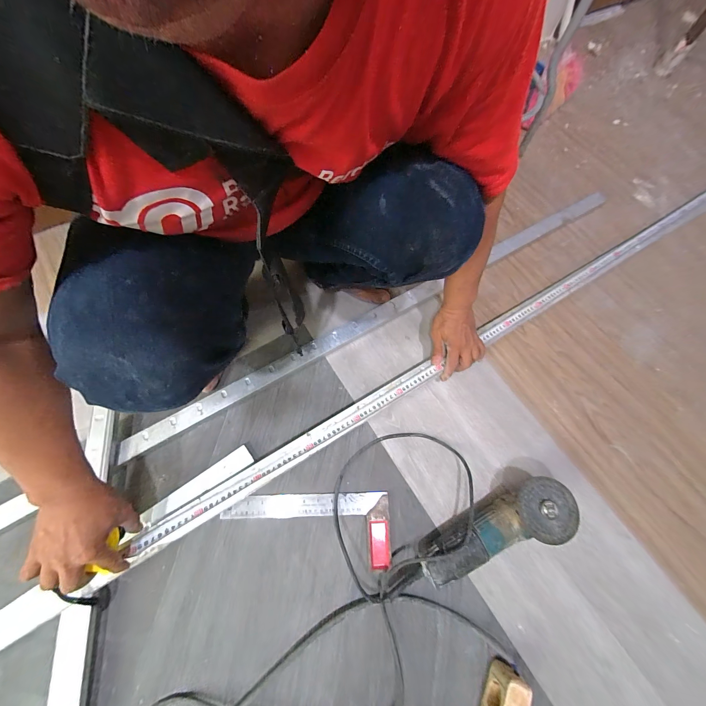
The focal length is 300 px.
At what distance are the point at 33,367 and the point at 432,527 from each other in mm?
632

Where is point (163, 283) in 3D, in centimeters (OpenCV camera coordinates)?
(-17.5, -6.5, 27.5)

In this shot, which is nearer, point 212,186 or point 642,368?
point 212,186

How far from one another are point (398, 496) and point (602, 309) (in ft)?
2.301

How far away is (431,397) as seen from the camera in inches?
25.61

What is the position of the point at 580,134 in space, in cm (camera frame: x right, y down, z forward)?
(82.9, -79.7, 108.9)

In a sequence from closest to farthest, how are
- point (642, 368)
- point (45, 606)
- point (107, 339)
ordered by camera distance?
point (107, 339), point (45, 606), point (642, 368)

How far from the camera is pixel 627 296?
0.777 meters

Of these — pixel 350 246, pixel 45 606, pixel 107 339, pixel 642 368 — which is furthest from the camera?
pixel 642 368

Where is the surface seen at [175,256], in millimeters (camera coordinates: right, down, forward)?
(-178, -97, 300)

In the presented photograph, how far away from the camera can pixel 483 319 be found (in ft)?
2.462

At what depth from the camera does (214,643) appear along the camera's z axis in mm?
480

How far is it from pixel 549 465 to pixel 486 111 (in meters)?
0.630

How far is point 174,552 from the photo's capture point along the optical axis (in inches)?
20.70

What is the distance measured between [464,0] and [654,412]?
85.9 cm

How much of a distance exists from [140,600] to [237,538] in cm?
17.1

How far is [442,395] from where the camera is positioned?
0.658m

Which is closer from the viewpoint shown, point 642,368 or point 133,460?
point 133,460

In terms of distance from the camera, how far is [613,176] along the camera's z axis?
3.291ft

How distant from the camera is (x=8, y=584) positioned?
0.491m

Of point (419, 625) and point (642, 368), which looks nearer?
point (419, 625)

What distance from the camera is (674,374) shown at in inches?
27.02
